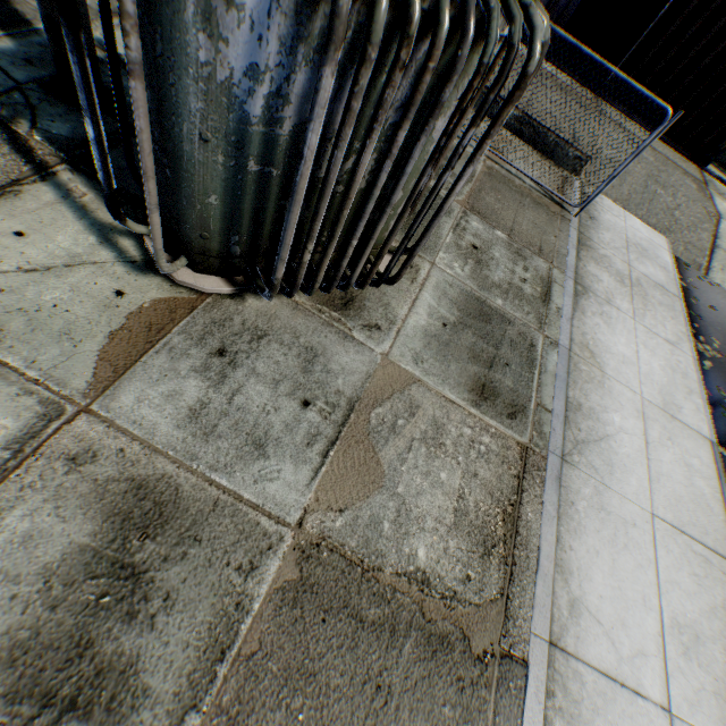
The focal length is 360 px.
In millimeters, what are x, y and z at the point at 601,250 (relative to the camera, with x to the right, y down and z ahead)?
(5013, -2370, 7621)

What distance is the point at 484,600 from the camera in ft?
10.4

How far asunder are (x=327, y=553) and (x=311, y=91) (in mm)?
3376

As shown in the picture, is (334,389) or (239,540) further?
(334,389)

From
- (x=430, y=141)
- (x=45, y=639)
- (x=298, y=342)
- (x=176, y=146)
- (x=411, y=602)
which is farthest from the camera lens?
(x=298, y=342)

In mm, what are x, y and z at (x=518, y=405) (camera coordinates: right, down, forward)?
(1932, 527, 4496)

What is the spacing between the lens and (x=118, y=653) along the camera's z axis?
2215 millimetres

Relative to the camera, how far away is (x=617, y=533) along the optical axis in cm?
406

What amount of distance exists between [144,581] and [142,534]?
294 mm

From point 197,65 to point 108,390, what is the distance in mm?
2375

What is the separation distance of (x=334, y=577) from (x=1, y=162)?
5.00m

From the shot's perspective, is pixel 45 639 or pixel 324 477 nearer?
pixel 45 639

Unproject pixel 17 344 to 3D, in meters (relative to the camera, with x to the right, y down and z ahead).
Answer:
(-2.70, -0.15, 2.84)

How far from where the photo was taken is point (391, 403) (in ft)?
12.6

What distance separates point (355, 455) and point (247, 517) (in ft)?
3.49

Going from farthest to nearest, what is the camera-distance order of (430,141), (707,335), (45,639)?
(707,335) > (430,141) > (45,639)

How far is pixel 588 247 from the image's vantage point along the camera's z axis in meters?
7.44

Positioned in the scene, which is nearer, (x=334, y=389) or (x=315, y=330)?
(x=334, y=389)

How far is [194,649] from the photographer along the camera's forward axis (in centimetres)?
235

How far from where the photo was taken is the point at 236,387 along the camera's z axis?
3.31 meters

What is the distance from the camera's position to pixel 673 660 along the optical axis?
3.54m

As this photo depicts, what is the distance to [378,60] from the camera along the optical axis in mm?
2443

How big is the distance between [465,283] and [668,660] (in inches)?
184
